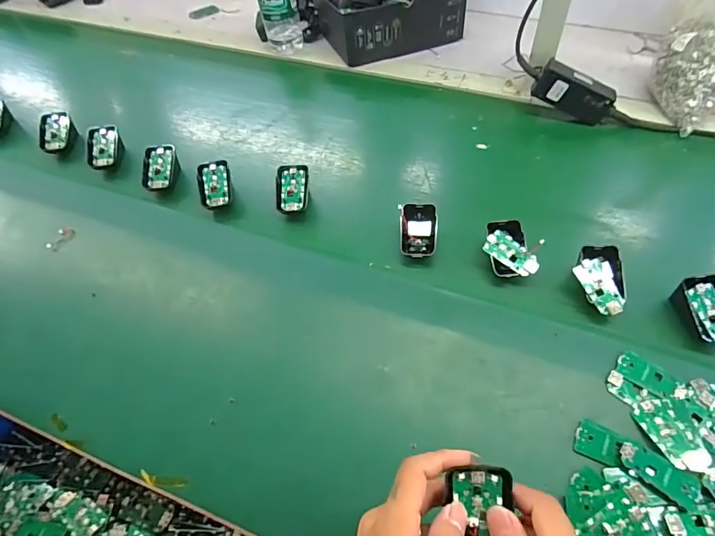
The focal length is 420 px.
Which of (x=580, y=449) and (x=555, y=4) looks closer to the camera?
(x=580, y=449)

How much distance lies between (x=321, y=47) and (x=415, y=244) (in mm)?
539

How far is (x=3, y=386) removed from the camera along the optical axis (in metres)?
0.477

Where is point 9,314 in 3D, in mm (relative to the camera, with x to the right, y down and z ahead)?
(-398, 55, 514)

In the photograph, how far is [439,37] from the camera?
79.6 cm

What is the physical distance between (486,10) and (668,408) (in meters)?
0.827

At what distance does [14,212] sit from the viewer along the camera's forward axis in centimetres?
64.2

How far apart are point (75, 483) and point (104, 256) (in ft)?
0.902

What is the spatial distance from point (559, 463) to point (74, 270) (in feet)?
1.972

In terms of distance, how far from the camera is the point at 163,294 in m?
0.528

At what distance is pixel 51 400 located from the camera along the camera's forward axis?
0.463 m

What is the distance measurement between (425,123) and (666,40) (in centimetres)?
37.9

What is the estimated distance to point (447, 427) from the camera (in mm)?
403

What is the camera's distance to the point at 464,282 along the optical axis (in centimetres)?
51.4

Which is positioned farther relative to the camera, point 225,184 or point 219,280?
point 225,184

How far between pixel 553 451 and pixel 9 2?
4.994ft

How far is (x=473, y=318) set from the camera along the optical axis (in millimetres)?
474

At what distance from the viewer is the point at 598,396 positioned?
1.325 ft

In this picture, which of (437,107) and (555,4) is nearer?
(555,4)

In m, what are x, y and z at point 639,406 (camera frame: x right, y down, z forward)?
(0.276, 0.135, 0.392)

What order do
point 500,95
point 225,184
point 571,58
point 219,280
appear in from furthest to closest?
1. point 571,58
2. point 500,95
3. point 225,184
4. point 219,280

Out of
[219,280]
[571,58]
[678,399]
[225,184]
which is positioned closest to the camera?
[678,399]

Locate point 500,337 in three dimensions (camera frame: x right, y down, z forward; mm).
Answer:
(158, 77, 454)
